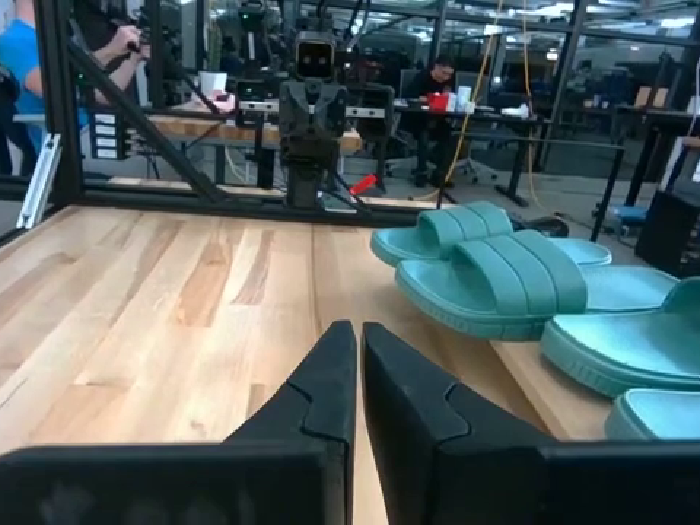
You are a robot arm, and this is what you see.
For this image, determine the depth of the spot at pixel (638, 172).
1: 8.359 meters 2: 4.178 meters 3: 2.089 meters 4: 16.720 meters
2
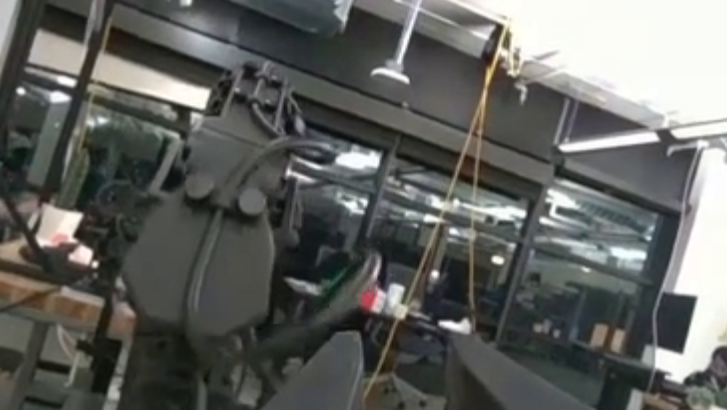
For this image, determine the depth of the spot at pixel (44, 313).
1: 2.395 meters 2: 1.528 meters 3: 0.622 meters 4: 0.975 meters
2
